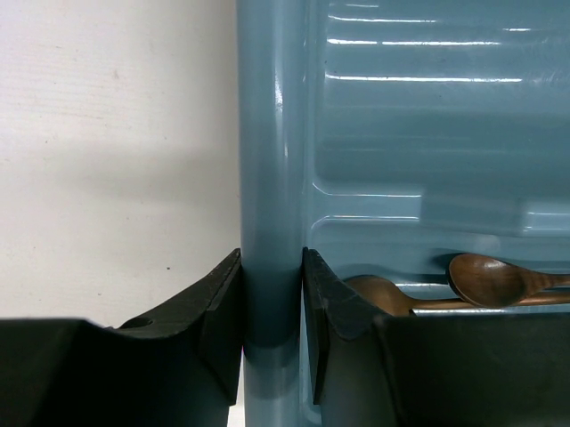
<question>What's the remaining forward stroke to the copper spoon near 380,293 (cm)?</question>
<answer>1.0 centimeters</answer>
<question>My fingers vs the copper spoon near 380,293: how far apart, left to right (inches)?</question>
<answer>Right by 2.3 inches</answer>
